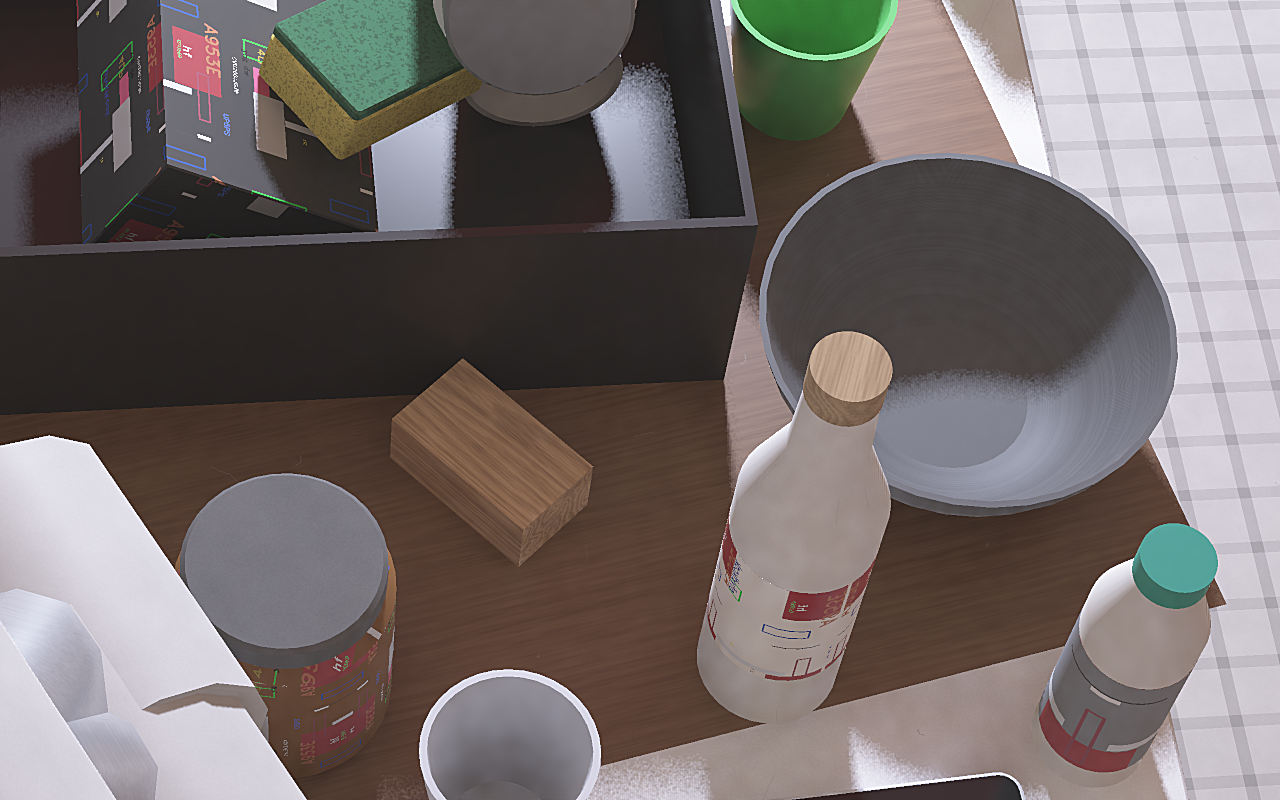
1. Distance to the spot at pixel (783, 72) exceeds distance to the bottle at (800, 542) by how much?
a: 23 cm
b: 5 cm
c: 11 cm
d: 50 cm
a: 23 cm
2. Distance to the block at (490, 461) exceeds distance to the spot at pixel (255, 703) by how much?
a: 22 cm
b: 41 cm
a: 22 cm
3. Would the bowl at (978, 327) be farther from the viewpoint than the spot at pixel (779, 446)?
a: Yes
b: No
a: Yes
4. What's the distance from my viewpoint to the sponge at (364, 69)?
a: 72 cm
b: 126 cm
b: 126 cm
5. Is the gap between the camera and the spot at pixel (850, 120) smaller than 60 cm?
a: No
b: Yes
a: No
